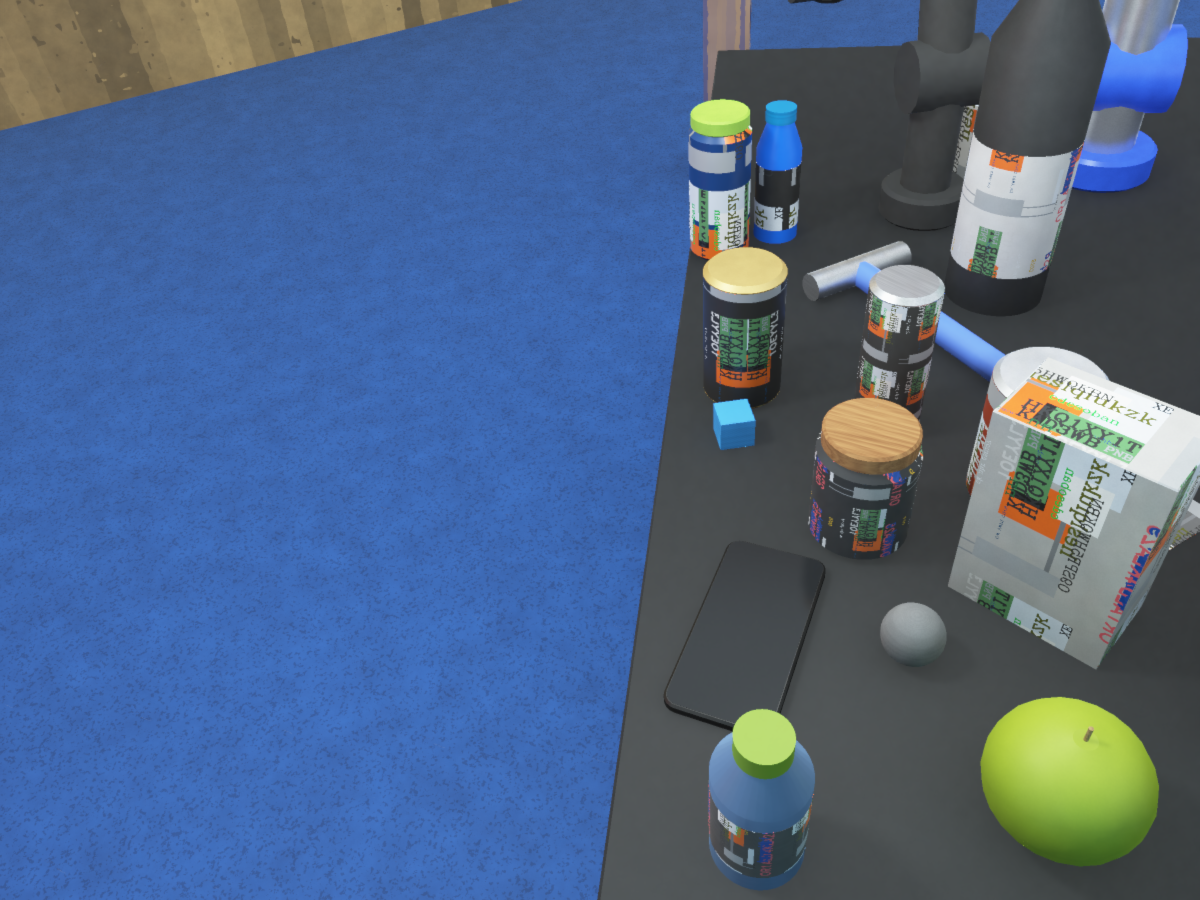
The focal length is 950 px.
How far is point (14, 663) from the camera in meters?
1.48

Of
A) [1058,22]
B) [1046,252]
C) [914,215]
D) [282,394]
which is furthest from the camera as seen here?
[282,394]

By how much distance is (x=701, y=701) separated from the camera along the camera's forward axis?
587 mm

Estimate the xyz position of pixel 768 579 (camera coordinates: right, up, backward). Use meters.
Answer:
(0.116, -0.089, -0.654)

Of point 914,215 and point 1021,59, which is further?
point 914,215

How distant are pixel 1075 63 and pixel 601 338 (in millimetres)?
1345

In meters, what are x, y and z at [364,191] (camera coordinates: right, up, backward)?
(-0.652, 0.716, -2.626)

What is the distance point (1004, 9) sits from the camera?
3302 mm

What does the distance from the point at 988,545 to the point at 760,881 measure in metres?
0.25

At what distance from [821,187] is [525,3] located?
3105mm

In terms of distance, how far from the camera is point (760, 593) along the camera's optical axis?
646 mm

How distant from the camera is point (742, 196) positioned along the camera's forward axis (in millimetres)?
936

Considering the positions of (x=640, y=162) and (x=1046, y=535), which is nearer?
(x=1046, y=535)

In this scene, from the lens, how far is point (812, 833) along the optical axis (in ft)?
1.73

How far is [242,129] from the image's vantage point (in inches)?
119.05

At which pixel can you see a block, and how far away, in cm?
(734,424), 75.1 cm

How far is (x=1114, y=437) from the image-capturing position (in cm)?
52.0

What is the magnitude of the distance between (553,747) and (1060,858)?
0.90 m
